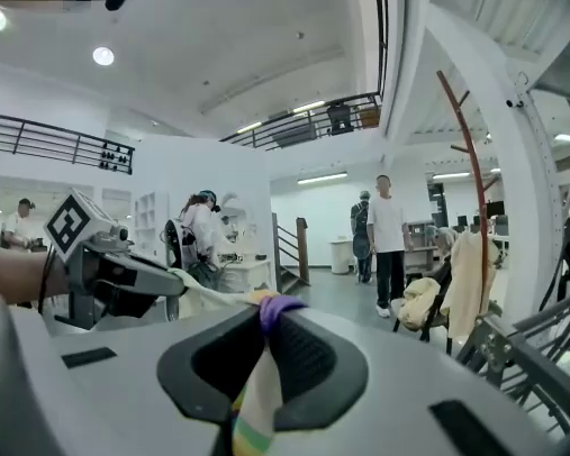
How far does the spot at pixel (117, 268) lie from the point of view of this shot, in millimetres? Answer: 130 mm
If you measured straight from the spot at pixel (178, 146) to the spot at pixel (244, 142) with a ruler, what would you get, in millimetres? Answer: 1836 mm
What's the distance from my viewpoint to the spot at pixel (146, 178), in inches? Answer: 102.6 in
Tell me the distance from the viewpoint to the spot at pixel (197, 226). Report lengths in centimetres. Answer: 116.7 cm
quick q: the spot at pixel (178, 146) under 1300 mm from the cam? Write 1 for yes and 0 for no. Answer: 0
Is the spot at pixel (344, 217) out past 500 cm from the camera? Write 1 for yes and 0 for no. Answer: 0
